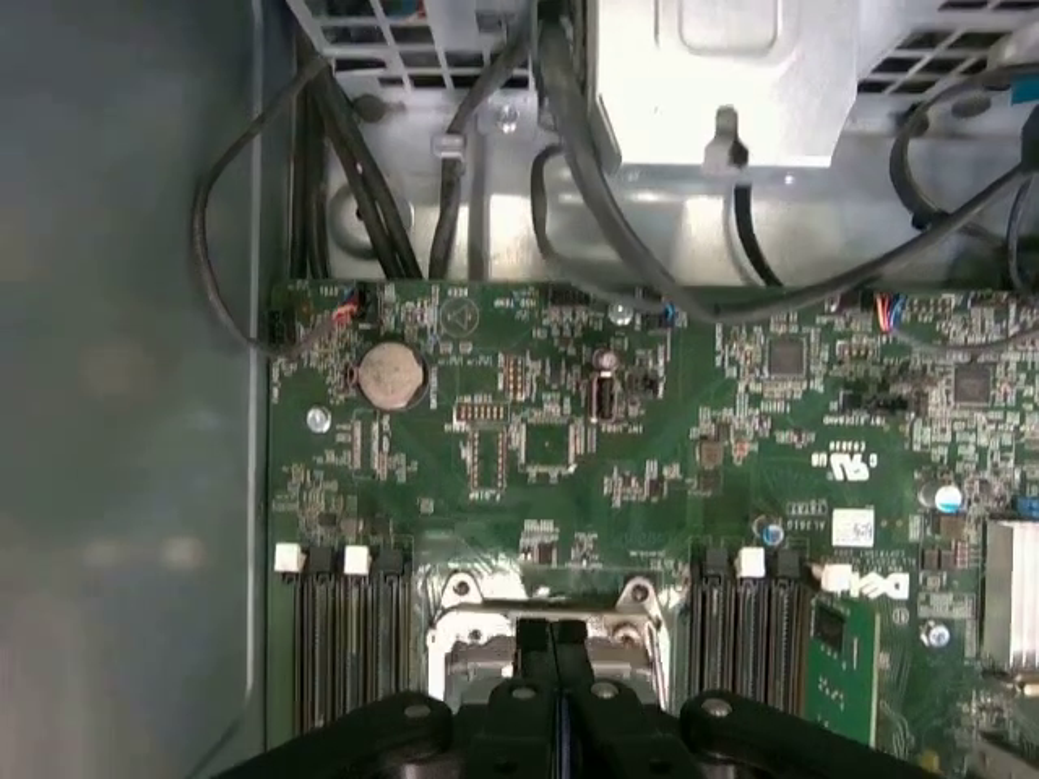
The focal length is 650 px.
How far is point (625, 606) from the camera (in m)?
0.20
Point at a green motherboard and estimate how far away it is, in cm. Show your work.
Location: (802, 474)
Edge pixels: (269, 515), (985, 536)
Apparent size = √((985 - 269)² + (536 - 515)²) = 716 px
Real size ≈ 22.5 cm
Distance from the camera = focal length × real size / apparent size = 650 × 22.5 / 716 = 20.4 cm
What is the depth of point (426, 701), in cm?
10.9
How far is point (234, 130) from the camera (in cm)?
18.2
